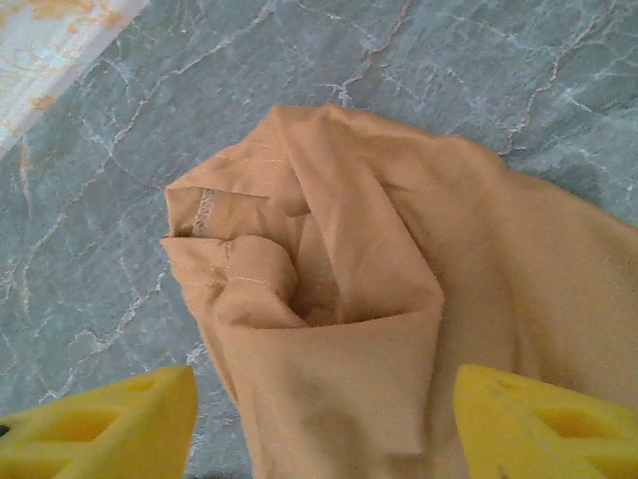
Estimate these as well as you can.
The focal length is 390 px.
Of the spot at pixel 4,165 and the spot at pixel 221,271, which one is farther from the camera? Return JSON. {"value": "spot at pixel 4,165"}
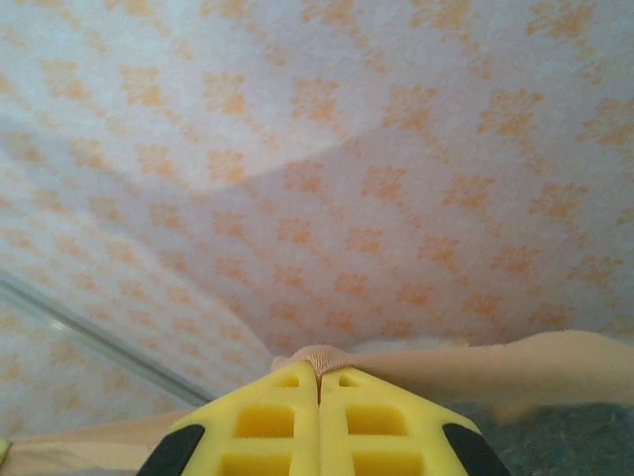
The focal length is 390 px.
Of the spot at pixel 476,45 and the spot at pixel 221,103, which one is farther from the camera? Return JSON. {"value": "spot at pixel 221,103"}
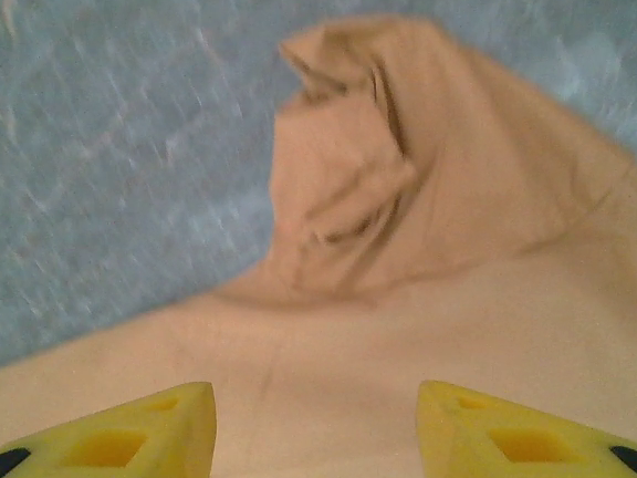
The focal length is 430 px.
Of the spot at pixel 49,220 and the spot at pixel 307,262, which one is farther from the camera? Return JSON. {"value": "spot at pixel 49,220"}
